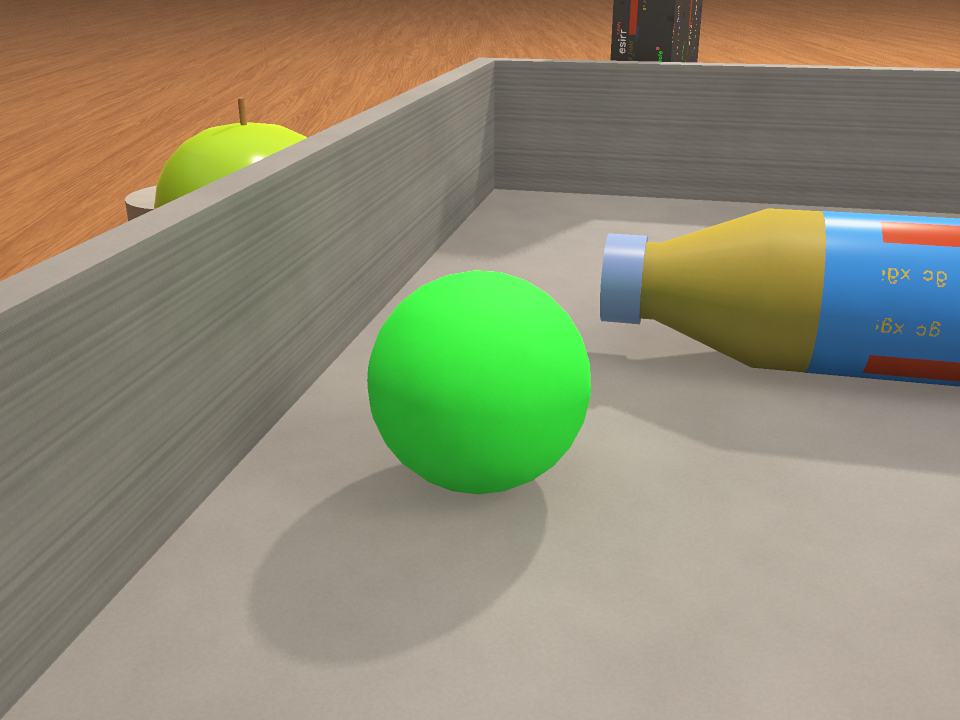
Can I get the width of the ball at x=479, y=382?
Answer: About 0.054 m
Checking: how far is the ball at x=479, y=382 from my camera right now?
Answer: About 0.211 m
Compute the depth of the bottle at x=802, y=292 in camera coordinates.
Answer: About 0.281 m
